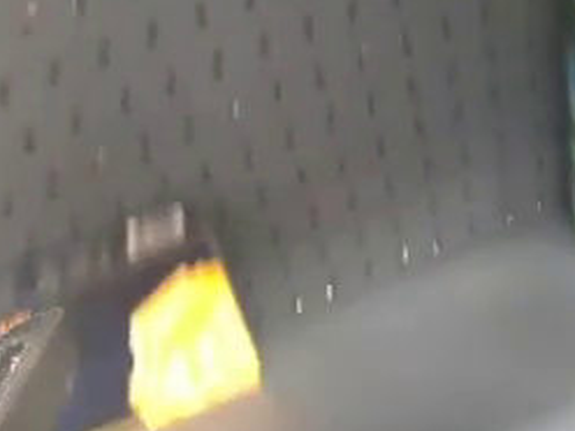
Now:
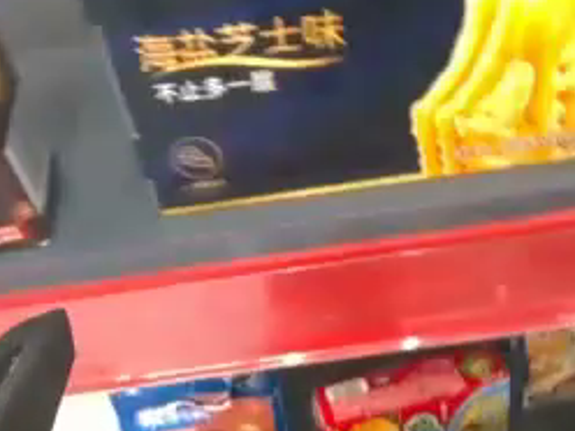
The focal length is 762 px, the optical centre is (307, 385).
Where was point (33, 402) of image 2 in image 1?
on the gripper
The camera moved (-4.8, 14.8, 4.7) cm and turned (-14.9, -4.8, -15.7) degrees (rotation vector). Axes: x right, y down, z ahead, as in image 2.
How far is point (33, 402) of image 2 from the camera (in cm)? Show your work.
In image 1: it moves with the camera, so can't triangulate
Estimated depth ~ 10.8 cm
